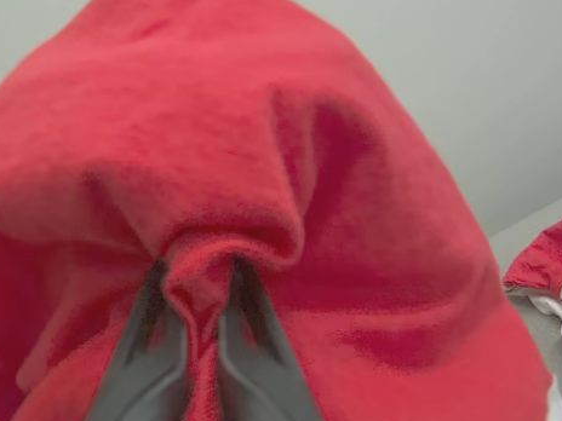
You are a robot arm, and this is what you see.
(1) In this picture, how far from the camera is the spot at pixel [50, 242] (inches)?
Solution: 3.7 inches
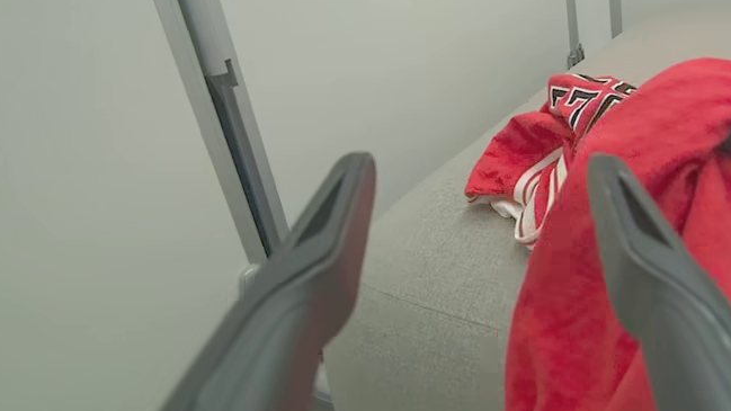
(2) In this picture, how far from the camera is the spot at pixel [177, 241] (inches)?
Solution: 28.4 inches
